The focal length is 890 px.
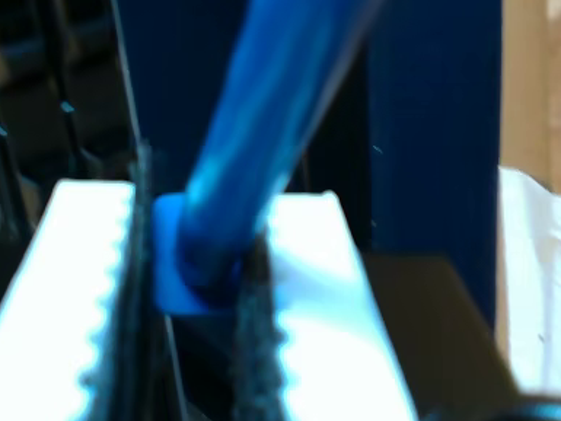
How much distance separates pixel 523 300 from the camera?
0.389 metres

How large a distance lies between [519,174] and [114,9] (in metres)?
0.172

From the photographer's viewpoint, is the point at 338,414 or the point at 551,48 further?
the point at 551,48

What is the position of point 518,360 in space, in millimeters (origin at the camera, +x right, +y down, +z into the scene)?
(106, 67, 409)

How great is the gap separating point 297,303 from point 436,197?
1.238 ft

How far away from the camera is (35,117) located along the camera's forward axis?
343mm

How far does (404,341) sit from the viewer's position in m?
0.081

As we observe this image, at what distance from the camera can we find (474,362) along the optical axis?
7.9 cm

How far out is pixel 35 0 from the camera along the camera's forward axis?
32.3cm

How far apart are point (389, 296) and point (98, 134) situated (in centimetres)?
29.1

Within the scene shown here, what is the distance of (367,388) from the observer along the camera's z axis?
73 millimetres

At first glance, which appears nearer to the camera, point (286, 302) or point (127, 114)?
point (286, 302)

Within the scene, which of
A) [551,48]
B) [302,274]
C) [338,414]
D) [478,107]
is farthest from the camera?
[478,107]

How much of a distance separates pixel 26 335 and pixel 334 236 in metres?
0.036

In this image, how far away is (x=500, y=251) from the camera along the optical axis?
389 millimetres

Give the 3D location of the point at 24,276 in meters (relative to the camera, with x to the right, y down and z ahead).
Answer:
(-0.025, 0.006, 0.086)

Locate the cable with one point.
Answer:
(252, 128)

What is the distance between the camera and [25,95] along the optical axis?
33.7cm
